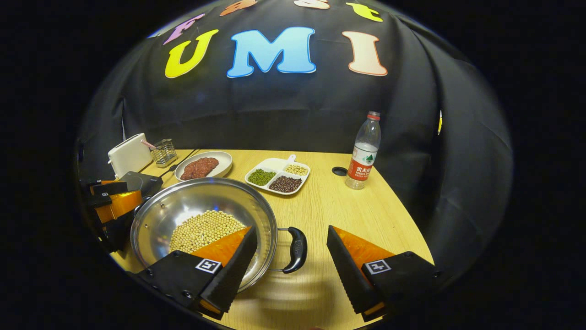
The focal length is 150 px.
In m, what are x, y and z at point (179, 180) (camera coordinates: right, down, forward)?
(-0.349, 0.041, 0.349)

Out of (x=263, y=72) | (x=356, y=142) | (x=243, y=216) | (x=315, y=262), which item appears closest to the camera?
(x=315, y=262)

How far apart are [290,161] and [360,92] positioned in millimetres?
424

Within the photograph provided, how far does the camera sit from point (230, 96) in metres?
0.504

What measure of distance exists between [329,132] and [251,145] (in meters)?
0.340

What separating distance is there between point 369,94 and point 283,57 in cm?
38.4

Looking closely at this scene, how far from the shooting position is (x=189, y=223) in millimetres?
230

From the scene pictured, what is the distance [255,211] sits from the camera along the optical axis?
9.44 inches

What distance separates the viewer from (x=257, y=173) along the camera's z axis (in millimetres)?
433

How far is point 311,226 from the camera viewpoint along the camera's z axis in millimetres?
276

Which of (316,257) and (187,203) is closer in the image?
(316,257)

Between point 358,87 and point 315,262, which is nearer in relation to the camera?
point 315,262

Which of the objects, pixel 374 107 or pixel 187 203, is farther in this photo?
pixel 374 107

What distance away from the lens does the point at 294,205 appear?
0.333m

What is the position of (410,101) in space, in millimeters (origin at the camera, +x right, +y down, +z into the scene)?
(518, -337, 439)

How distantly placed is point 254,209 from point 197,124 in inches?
23.66

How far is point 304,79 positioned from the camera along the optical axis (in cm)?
46.9

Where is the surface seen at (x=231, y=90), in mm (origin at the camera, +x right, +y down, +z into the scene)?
(-258, -364, 492)

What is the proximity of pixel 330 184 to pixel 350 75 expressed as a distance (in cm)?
48.4

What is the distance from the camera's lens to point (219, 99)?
509 millimetres

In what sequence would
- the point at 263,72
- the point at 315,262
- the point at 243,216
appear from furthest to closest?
the point at 263,72
the point at 243,216
the point at 315,262

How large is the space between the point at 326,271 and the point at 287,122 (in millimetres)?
558

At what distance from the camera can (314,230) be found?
0.867ft
